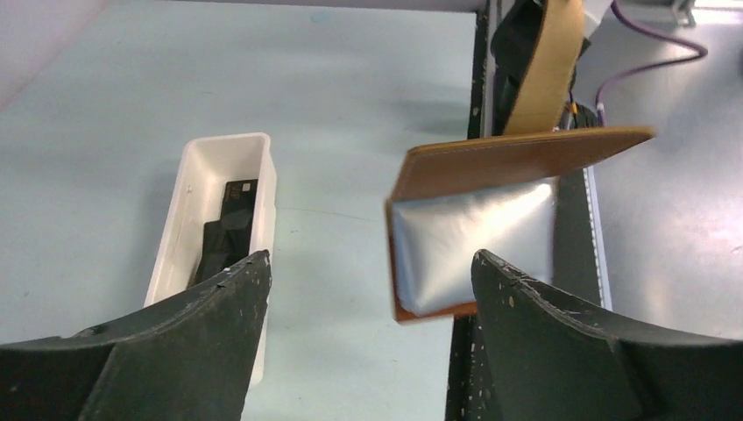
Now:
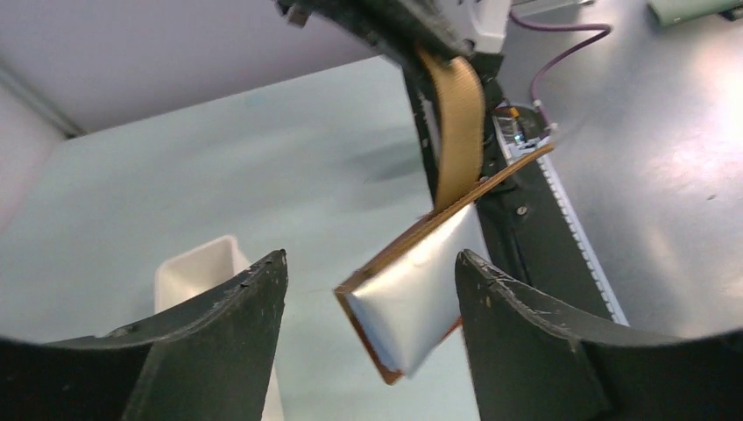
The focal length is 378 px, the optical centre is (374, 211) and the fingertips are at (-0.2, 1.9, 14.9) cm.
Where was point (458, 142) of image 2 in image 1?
[548, 73]
